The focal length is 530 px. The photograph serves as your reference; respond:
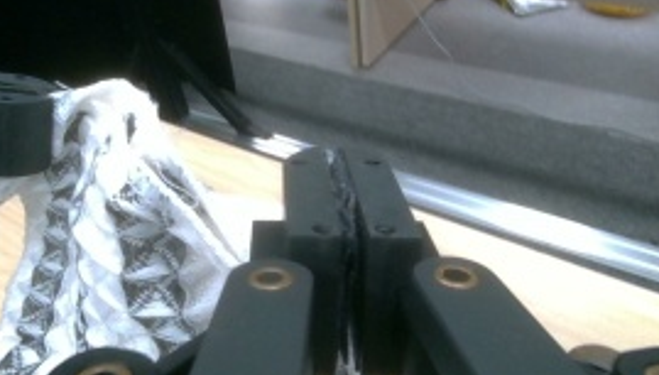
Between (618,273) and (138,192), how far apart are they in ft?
4.092

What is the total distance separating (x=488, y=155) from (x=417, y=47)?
568mm

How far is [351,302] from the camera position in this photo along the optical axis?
86 millimetres

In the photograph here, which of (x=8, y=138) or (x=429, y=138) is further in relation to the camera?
(x=429, y=138)

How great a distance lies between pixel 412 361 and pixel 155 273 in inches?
2.81

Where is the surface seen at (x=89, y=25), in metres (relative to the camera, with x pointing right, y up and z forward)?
(-0.624, 0.420, 1.308)

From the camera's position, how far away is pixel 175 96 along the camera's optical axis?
5.208ft

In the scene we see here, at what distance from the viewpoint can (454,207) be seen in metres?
1.342

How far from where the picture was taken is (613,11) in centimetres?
187.3

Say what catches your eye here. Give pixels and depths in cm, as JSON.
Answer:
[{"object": "cloth", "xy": [118, 229], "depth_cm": 12.9}]

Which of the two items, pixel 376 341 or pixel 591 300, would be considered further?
pixel 591 300

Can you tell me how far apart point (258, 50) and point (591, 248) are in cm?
125.3

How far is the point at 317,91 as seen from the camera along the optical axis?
1720 mm

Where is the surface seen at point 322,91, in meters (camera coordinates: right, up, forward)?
(-0.026, 0.310, 1.715)

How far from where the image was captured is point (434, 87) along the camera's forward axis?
1.660 m

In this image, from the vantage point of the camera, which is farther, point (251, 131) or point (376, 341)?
point (251, 131)

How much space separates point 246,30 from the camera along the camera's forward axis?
204.1cm

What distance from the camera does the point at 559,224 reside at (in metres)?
1.276
